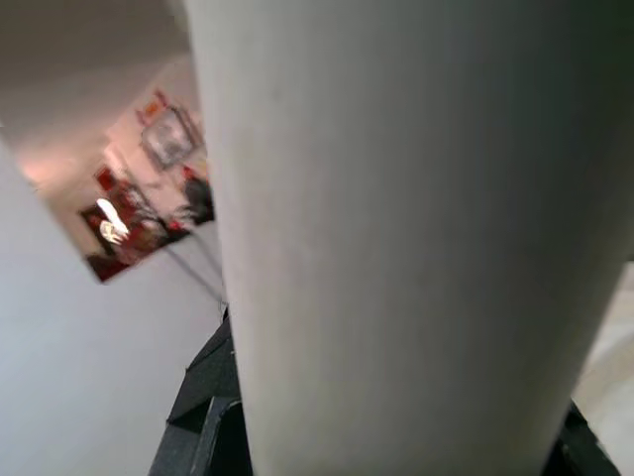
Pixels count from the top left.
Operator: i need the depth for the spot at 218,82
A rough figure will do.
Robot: 2 in
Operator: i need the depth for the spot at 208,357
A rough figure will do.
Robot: 3 in
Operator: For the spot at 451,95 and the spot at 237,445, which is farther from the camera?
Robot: the spot at 237,445
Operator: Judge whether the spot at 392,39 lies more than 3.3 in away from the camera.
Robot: no
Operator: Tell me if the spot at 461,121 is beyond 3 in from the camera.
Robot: no
